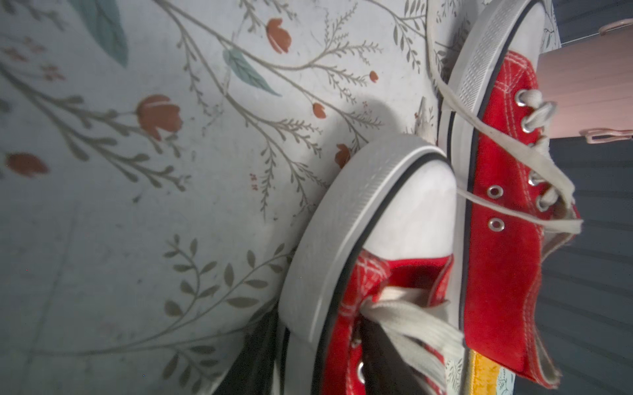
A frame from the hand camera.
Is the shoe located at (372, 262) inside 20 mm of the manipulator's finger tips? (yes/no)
no
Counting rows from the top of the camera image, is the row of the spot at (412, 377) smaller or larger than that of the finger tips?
larger
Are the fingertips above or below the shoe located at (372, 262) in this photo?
below
